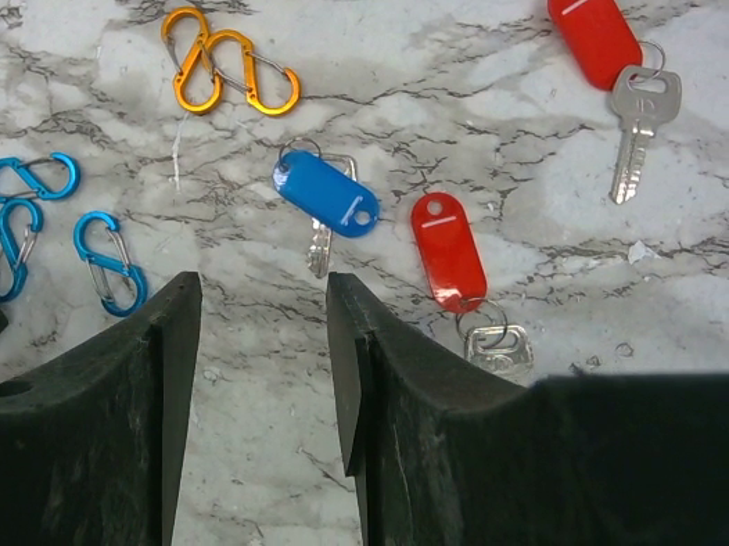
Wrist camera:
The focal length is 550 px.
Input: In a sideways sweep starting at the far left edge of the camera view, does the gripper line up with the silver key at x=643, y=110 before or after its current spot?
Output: after
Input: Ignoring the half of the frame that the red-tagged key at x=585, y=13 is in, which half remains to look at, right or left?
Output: left
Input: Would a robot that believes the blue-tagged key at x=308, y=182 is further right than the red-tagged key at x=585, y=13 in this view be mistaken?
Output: yes
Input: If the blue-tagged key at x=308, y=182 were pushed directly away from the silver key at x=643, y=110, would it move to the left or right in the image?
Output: left
